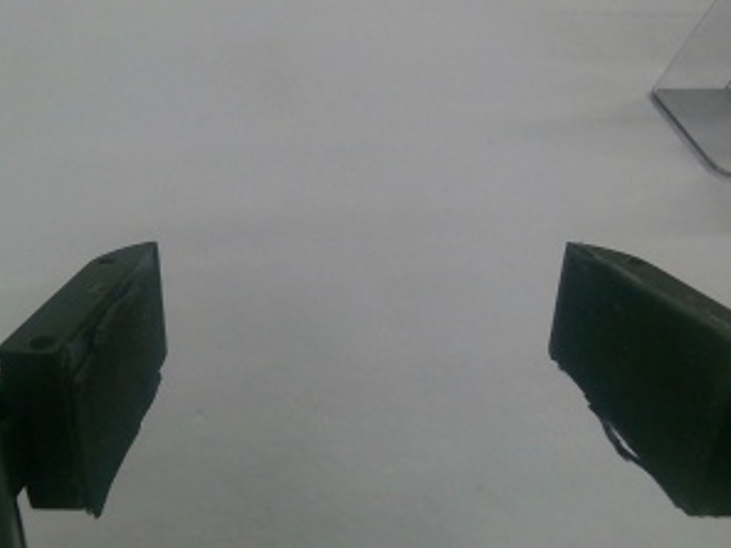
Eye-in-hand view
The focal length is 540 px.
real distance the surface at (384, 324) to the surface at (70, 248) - 10.1 cm.
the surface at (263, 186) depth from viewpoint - 18.9 cm.
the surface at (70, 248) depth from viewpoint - 15.9 cm.
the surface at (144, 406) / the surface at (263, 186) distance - 11.8 cm.
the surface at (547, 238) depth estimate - 19.8 cm.
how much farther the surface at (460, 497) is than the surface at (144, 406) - 5.6 cm.
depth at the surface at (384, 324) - 16.4 cm.
